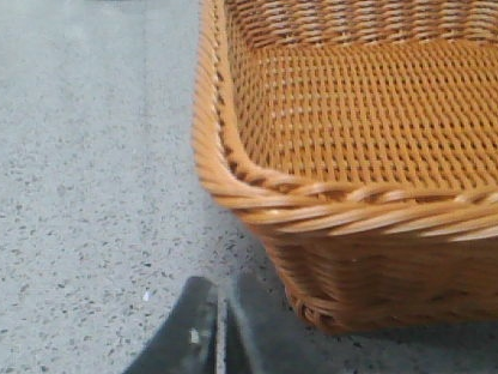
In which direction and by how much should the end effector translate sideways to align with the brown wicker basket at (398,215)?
From here, 45 millimeters to the right.
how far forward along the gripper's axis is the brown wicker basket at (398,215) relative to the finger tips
35 millimeters from the fingertips.
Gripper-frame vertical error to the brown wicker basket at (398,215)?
Should be 12 millimeters up.
